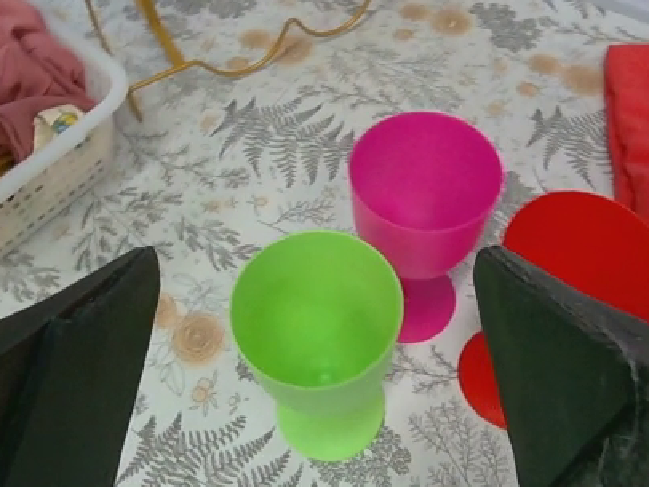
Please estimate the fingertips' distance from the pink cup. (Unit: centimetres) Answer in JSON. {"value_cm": 26.2}
